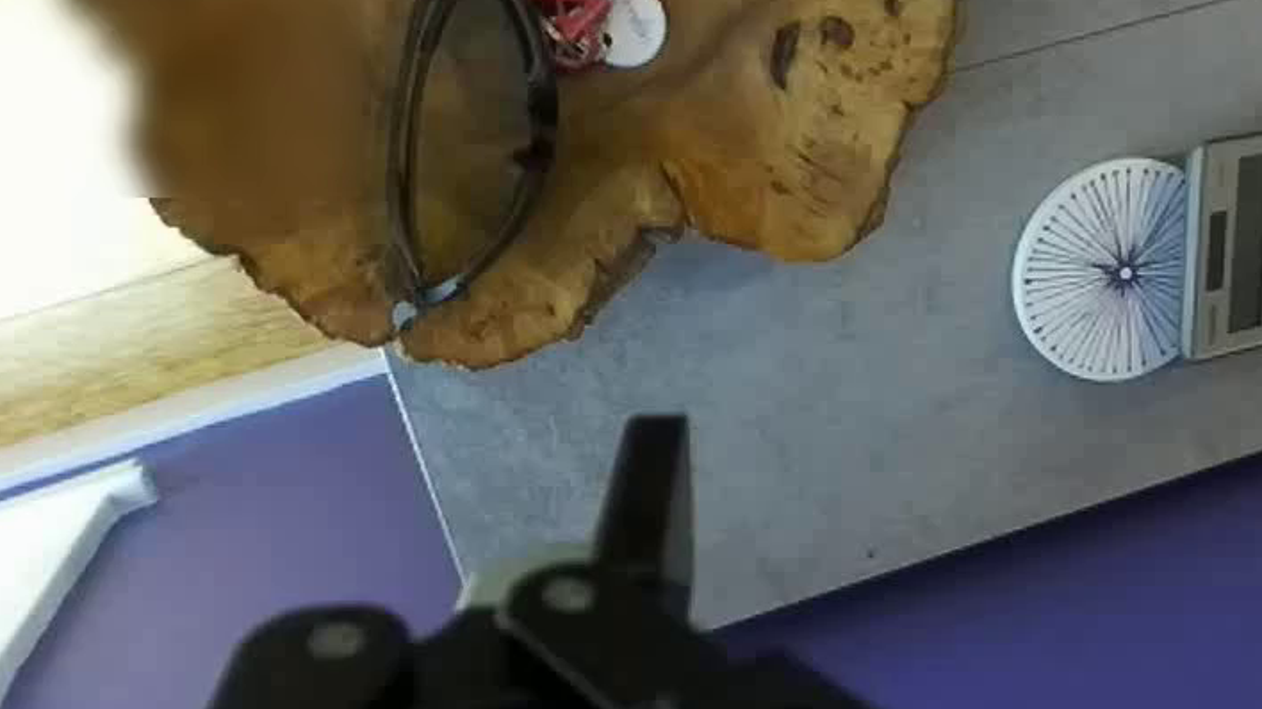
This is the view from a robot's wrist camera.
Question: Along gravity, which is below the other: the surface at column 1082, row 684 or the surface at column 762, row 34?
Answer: The surface at column 762, row 34

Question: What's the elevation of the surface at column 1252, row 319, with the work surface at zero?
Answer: 18 mm

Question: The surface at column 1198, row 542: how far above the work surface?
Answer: 37 mm

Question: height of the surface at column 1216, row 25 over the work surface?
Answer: 0 mm

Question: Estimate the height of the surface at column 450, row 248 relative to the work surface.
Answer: 45 mm

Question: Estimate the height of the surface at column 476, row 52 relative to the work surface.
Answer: 22 mm

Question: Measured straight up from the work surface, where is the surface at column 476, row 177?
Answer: 33 mm

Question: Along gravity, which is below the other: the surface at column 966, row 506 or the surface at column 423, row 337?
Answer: The surface at column 966, row 506

